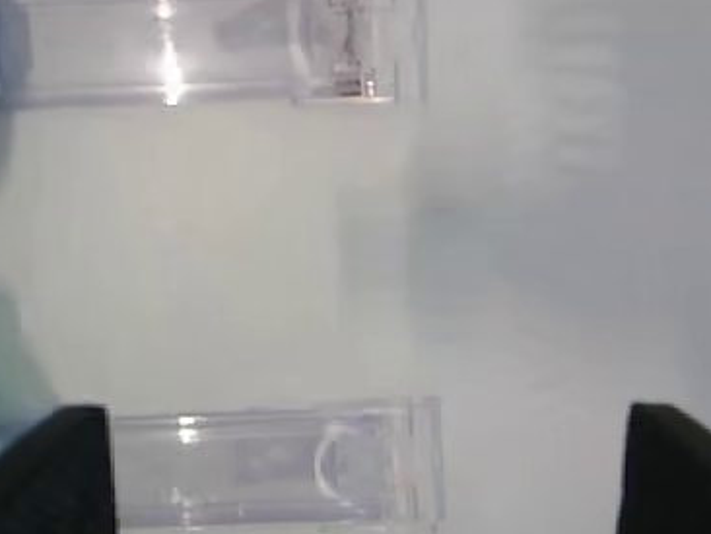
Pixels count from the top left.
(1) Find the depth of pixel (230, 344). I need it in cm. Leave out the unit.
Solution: 27.9
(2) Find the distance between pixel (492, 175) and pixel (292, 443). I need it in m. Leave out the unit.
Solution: 0.099
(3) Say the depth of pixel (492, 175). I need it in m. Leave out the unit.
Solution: 0.266
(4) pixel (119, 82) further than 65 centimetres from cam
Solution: No.
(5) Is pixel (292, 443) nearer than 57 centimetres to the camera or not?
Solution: Yes.
